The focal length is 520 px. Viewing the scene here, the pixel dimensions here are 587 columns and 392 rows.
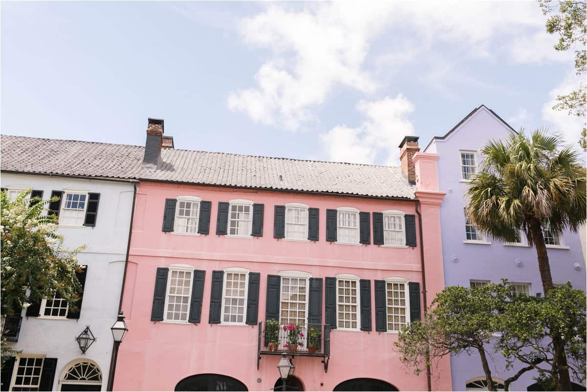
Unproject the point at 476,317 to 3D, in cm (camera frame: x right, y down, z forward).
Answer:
(541, 360, 1538)

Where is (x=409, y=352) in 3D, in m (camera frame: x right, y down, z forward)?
(3.75, 5.05, 16.80)

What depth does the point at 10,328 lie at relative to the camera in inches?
679

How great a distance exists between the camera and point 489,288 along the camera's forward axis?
1639cm

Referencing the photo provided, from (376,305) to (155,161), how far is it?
1059cm

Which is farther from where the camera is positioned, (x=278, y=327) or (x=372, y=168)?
(x=372, y=168)

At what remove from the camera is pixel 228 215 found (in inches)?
787

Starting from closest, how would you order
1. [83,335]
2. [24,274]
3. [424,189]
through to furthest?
[24,274]
[83,335]
[424,189]

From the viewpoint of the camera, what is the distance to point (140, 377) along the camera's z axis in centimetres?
1758

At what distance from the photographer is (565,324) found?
14.2 metres

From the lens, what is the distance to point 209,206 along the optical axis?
20.0m

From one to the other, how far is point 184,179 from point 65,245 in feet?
16.1

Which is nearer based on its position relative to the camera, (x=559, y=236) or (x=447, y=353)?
(x=447, y=353)

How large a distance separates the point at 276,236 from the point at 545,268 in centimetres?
924

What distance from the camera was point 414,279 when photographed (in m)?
19.9

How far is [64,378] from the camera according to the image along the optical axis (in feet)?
57.3

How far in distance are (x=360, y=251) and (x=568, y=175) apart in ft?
25.4

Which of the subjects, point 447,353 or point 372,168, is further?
point 372,168

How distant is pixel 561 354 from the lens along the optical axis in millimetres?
14398

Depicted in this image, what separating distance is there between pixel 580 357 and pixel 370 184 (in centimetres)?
1016

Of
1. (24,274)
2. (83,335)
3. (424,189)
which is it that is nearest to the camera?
(24,274)

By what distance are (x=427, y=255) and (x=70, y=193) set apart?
45.2 ft

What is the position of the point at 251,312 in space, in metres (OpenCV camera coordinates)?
(-1.50, 4.19, 18.66)
